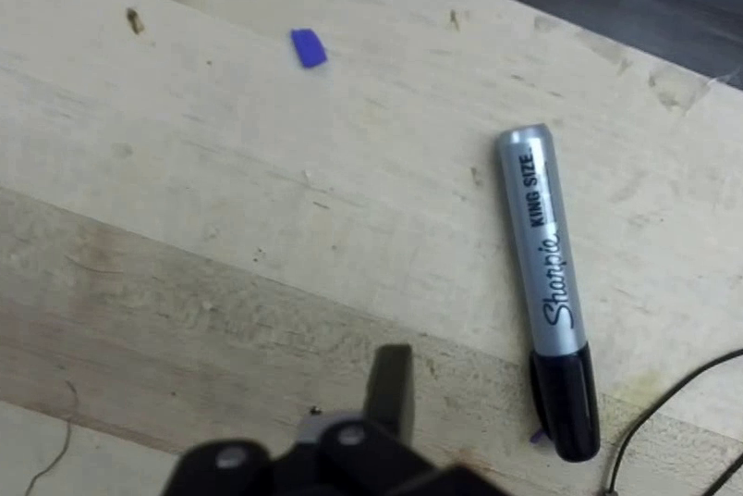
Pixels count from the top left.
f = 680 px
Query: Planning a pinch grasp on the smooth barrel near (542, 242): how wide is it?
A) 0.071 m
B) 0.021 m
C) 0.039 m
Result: B
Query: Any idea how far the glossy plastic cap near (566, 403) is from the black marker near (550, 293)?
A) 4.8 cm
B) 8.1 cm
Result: A
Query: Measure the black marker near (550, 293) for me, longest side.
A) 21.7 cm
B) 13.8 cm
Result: B
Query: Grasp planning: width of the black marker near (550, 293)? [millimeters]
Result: 20 mm
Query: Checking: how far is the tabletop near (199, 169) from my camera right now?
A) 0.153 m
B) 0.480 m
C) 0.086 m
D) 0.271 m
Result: D
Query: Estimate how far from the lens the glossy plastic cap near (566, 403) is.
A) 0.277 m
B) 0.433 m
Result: A
